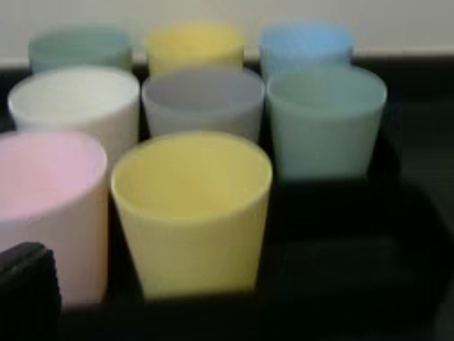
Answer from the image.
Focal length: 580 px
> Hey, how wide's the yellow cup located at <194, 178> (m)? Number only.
0.065
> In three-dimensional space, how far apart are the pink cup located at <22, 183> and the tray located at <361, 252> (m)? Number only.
0.196
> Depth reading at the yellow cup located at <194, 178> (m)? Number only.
0.315
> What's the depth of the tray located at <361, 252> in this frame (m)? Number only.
0.357
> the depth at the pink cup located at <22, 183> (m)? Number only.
0.297
